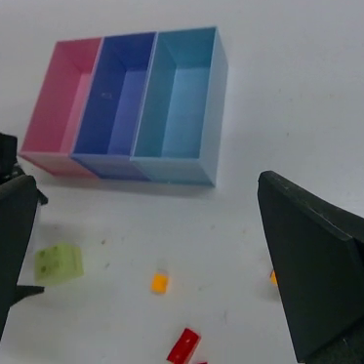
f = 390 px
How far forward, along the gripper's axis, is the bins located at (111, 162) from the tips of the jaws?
about 16.1 cm
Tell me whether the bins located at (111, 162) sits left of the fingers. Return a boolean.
true
